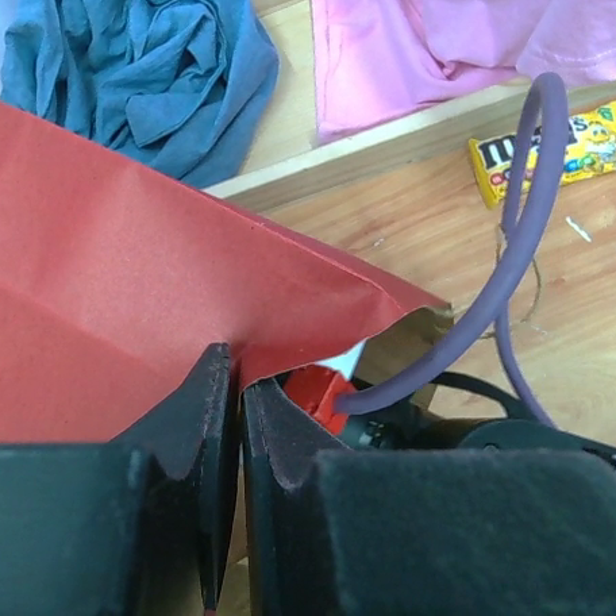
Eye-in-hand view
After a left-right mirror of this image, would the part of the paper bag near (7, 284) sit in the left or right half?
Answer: Right
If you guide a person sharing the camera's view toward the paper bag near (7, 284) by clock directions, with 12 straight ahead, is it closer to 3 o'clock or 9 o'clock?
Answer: 9 o'clock
